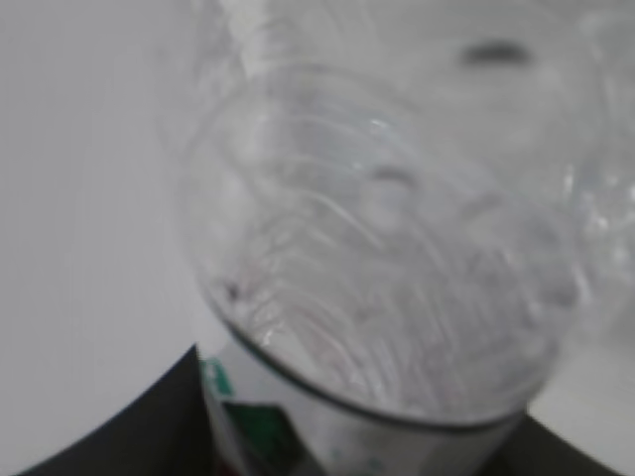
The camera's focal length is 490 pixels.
the spot at (18, 24) depth estimate - 0.292 m
the spot at (11, 144) depth estimate - 0.283 m
the spot at (96, 442) depth estimate - 0.071 m
the spot at (187, 393) depth estimate - 0.086 m
the spot at (91, 453) depth estimate - 0.068 m
the spot at (128, 52) depth estimate - 0.324 m
the spot at (55, 51) ↔ the spot at (128, 52) distance - 0.043 m
depth at the spot at (55, 51) - 0.301 m
